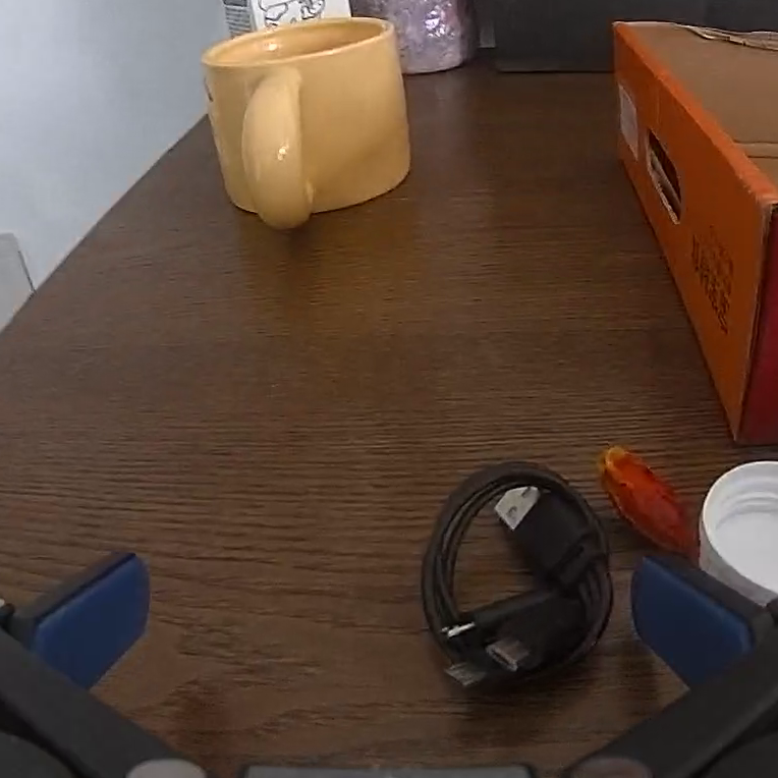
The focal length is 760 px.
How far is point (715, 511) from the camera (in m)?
0.154
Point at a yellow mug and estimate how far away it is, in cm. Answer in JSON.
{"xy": [308, 106], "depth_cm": 31.1}
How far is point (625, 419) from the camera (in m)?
0.211
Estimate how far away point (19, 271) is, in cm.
83.0
